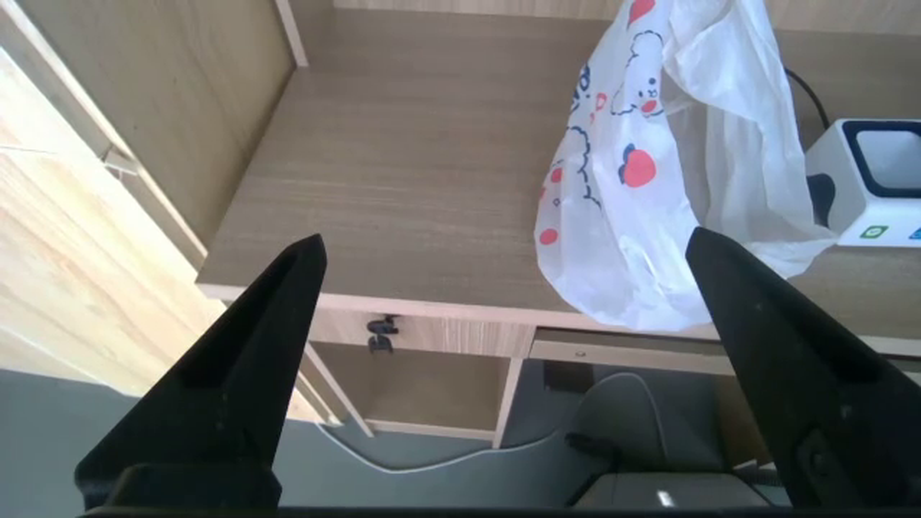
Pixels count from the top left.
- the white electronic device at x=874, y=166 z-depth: 44.8 cm
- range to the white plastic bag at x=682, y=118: 53.2 cm
